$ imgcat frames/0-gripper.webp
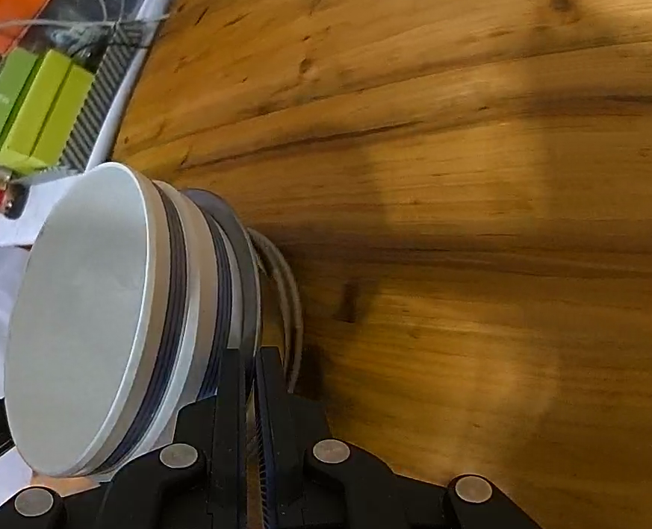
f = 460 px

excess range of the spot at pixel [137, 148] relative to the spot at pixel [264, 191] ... 0.140 m.
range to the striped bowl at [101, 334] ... 0.163 m.
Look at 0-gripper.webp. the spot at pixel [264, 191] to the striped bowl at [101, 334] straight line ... 0.145 m.
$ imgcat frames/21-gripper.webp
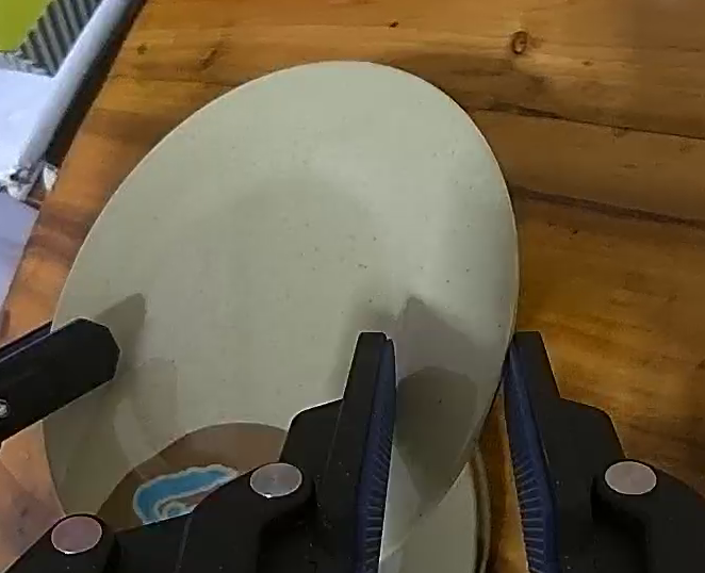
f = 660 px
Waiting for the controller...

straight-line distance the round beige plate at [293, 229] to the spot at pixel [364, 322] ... 0.035 m.
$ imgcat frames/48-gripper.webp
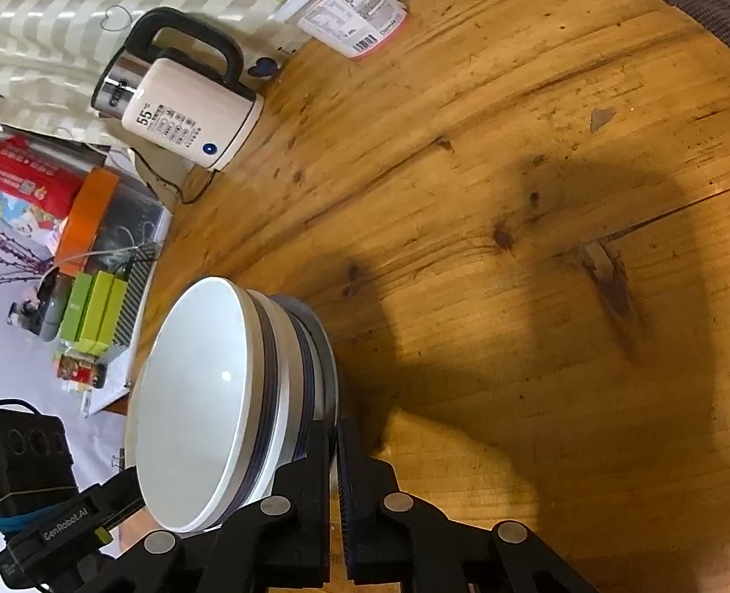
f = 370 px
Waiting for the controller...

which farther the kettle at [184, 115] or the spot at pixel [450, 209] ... The kettle at [184, 115].
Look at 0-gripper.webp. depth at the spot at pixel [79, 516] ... 0.062 m.
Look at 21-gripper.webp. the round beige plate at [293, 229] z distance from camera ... 0.166 m.
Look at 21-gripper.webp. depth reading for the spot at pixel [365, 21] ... 0.283 m.
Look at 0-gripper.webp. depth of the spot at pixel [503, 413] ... 0.160 m.
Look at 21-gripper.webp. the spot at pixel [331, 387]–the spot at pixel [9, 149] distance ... 0.407 m.
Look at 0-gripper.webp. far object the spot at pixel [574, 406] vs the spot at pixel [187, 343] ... The spot at pixel [574, 406].
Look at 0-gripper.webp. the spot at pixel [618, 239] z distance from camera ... 0.150 m.
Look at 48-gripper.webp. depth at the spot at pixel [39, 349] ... 0.911 m.
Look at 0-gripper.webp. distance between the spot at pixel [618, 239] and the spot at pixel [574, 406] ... 0.062 m.
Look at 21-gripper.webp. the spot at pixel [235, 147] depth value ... 0.183 m.
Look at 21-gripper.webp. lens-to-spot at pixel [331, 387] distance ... 0.147 m.
